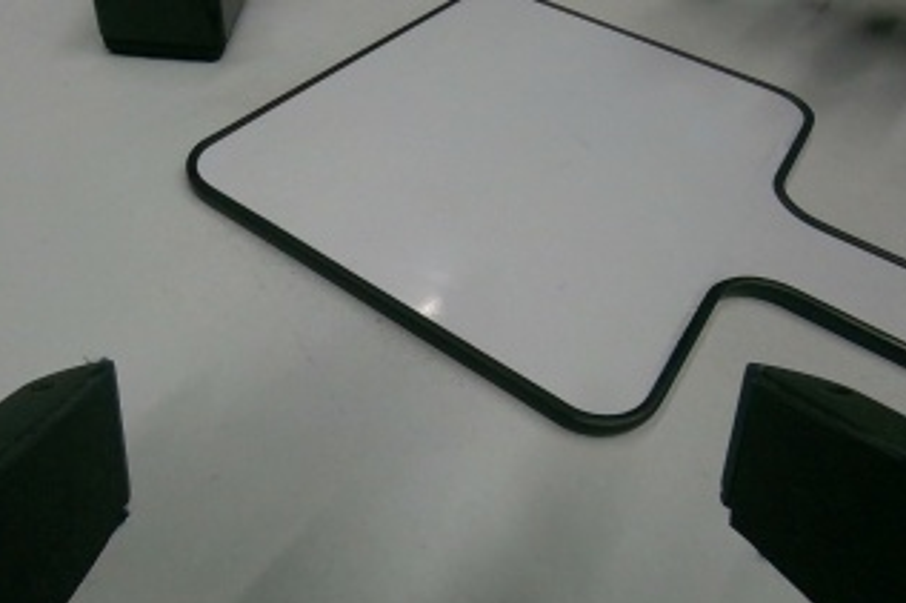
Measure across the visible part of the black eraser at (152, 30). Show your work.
Real size ≈ 5.1 cm
Opposite edges: (101, 30), (232, 30)
Size in pixels = 232 − 101 = 131 px
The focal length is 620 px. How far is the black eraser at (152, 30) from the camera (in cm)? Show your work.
Depth = focal length × real size ÷ size in pixels = 620 × 5.1 ÷ 131 = 24.1 cm
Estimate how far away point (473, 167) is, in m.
0.214
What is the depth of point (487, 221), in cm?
19.7
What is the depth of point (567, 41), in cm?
27.6
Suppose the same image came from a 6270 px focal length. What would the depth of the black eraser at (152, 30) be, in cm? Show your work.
Depth = focal length × real size ÷ size in pixels = 6270 × 5.1 ÷ 131 = 244.1 cm
